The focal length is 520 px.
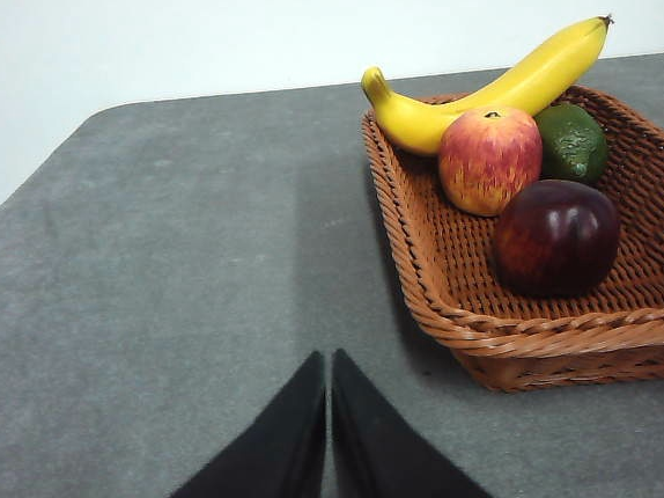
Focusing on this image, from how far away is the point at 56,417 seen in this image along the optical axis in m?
0.267

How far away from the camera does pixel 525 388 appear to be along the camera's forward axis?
0.254 meters

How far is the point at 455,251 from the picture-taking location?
34.4 centimetres

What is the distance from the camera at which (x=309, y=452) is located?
0.094 m

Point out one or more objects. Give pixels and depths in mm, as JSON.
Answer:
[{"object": "peach-like fruit", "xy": [491, 158], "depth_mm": 340}, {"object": "basket", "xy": [552, 331], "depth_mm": 208}]

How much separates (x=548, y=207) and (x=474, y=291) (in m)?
0.065

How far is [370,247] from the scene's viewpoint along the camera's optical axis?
1.229 ft

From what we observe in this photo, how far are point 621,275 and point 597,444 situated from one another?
0.394ft

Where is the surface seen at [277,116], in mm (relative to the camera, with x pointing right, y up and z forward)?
(-66, 159, 625)

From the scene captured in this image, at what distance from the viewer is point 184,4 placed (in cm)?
64.5

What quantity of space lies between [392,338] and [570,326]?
0.109 metres

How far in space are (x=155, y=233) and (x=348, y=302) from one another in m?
0.179

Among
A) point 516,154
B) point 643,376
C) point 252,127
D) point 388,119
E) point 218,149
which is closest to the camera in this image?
point 643,376

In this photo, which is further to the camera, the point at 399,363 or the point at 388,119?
the point at 388,119

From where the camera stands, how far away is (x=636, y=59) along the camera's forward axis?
2.294 feet

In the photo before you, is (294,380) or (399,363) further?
(399,363)

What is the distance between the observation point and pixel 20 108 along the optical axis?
0.695 meters

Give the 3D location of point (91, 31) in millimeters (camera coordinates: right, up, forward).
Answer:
(-299, 271, 652)
